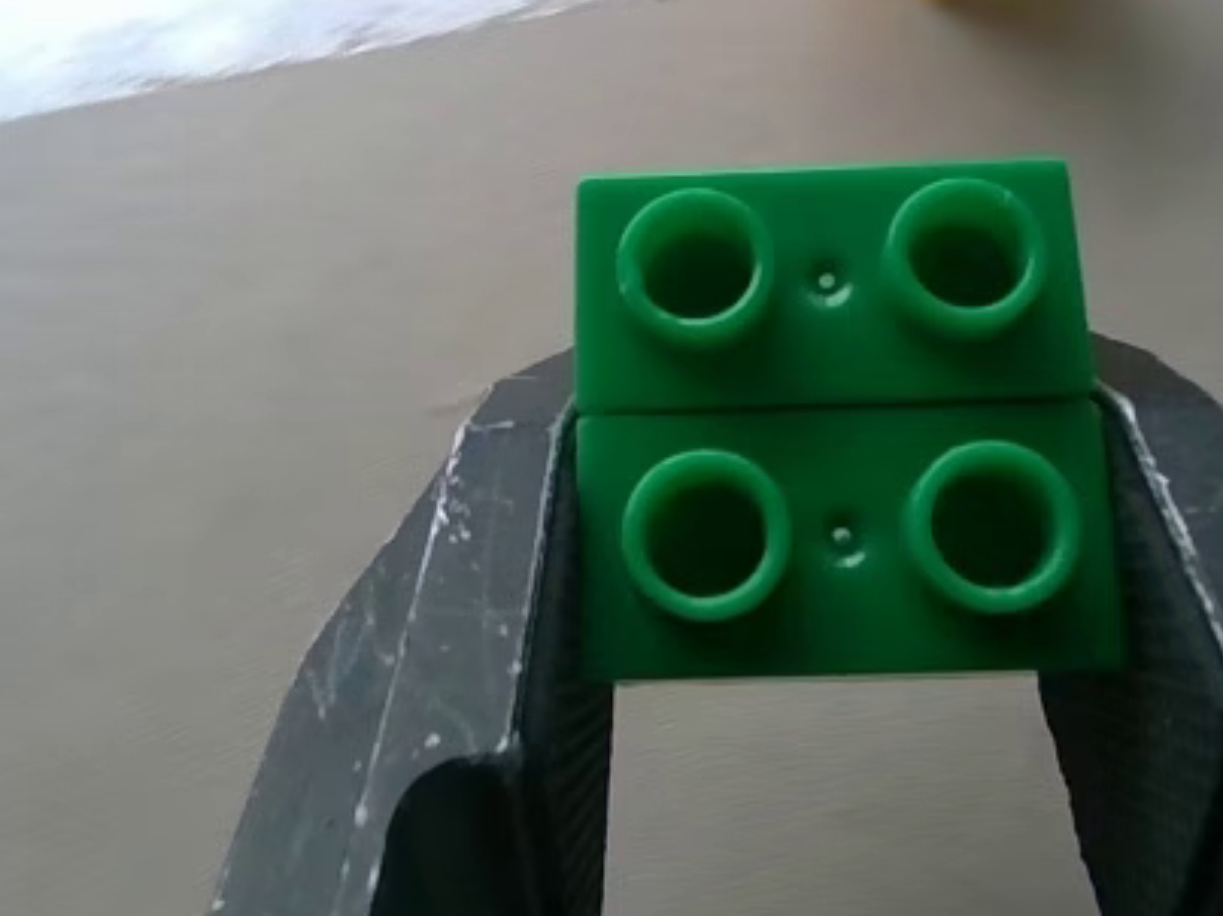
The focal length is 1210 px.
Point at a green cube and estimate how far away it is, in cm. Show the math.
Pixel: (872, 283)
Opposite edges: (579, 297), (1079, 277)
Span in pixels = sqrt((1079 - 579)^2 + (297 - 277)^2) = 500 px
Actual span ≈ 3.1 cm
Distance = focal length * actual span / span in pixels = 1210 * 3.1 / 500 = 7.5 cm
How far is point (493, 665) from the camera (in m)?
0.061
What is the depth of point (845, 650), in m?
0.070
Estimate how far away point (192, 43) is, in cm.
16.4
